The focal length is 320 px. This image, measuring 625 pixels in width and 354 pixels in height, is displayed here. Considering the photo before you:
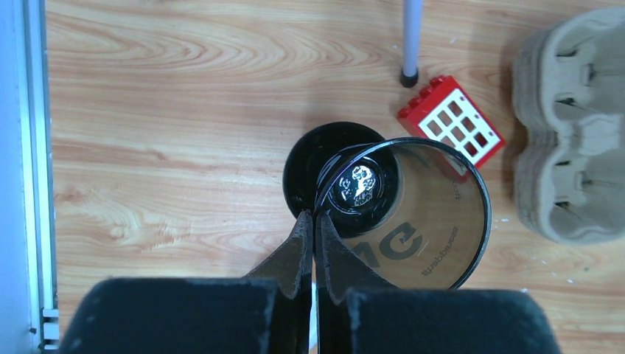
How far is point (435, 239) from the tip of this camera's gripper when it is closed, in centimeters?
7.3

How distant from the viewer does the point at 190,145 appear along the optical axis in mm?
347

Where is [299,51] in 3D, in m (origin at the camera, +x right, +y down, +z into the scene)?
(-0.020, -0.137, 0.339)

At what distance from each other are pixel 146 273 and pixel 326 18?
0.350m

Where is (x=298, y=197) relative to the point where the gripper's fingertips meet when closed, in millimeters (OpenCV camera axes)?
(-14, -4, 92)

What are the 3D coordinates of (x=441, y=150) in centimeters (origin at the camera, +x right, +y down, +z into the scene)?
(5.8, -1.4, 15.0)

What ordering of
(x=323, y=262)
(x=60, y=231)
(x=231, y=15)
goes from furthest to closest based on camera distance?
(x=60, y=231)
(x=231, y=15)
(x=323, y=262)

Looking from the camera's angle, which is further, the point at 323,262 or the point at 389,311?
the point at 323,262

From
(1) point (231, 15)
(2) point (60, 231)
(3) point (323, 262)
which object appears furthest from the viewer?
(2) point (60, 231)

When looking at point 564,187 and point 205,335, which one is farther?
point 564,187

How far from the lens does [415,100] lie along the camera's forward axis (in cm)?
33.3

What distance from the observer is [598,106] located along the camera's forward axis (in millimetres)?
310

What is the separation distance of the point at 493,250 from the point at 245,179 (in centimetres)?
31.1

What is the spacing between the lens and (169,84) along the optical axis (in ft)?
1.101

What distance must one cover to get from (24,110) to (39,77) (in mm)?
41

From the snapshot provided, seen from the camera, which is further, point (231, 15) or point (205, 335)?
point (231, 15)

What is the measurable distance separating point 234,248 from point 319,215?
0.261m

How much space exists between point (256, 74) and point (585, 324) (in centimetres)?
52.0

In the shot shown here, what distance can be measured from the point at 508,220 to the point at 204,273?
0.368 meters

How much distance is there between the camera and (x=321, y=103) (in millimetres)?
349

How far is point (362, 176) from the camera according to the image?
0.203 metres

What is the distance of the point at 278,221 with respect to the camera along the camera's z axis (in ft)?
1.202

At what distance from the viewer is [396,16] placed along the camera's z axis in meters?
0.340

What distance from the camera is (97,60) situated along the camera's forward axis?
1.073ft

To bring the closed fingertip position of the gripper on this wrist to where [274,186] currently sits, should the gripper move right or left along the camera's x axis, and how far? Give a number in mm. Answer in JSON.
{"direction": "left", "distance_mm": 48}

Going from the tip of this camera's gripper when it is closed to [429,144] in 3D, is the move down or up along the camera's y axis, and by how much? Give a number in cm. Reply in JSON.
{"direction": "up", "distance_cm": 3.4}

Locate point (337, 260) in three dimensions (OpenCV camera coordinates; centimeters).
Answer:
(0.5, 2.2, 8.8)
